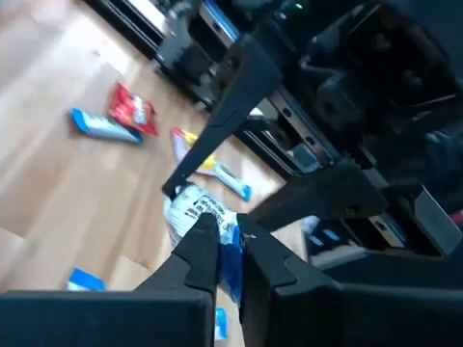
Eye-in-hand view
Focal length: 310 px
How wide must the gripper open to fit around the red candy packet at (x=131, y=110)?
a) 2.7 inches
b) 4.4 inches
a
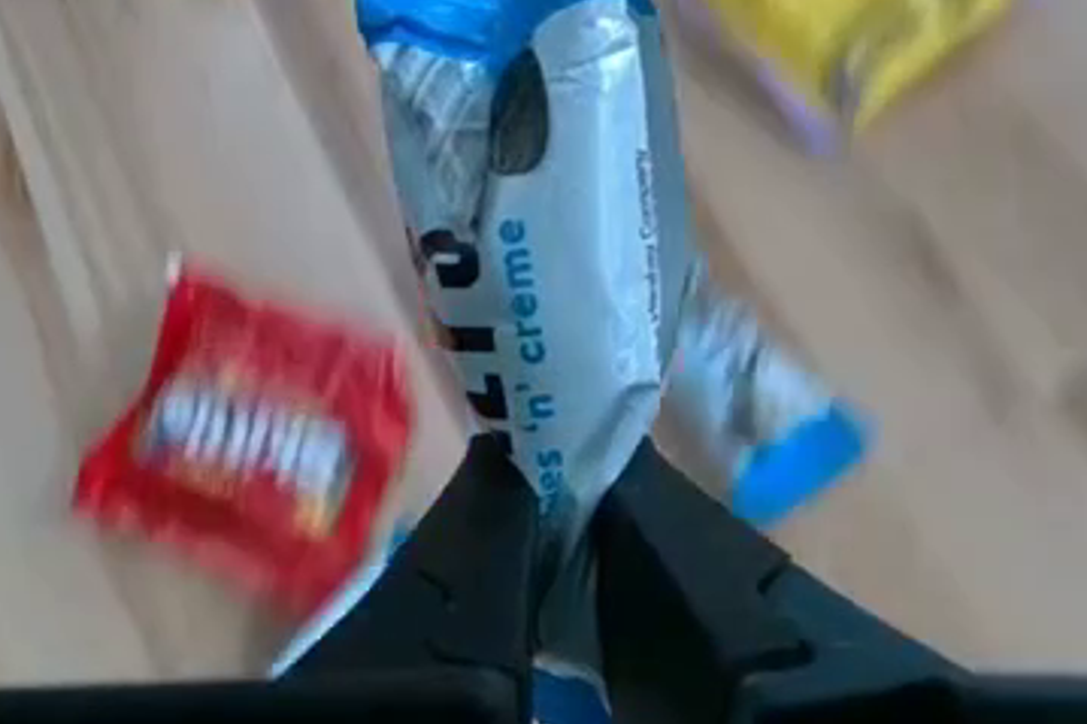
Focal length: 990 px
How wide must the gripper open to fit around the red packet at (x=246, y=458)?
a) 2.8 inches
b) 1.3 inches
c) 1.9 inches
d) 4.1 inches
a
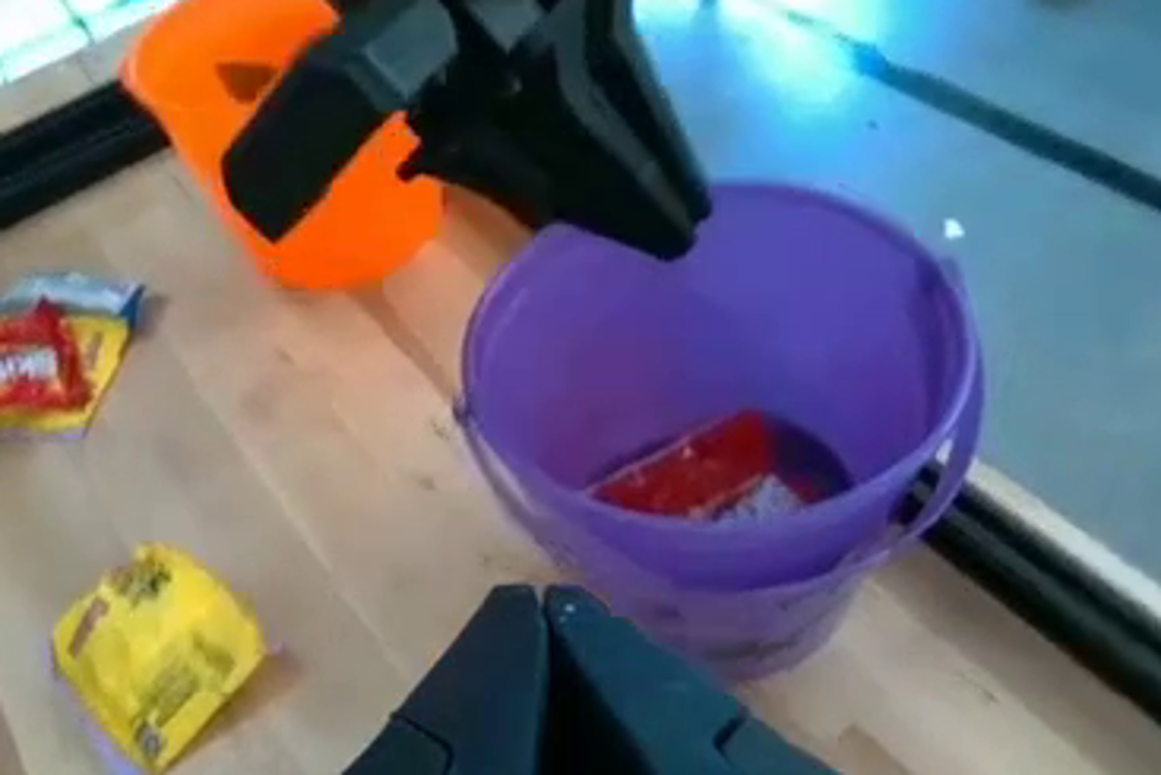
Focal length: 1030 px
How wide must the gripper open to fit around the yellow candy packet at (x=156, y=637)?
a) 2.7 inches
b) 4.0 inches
a
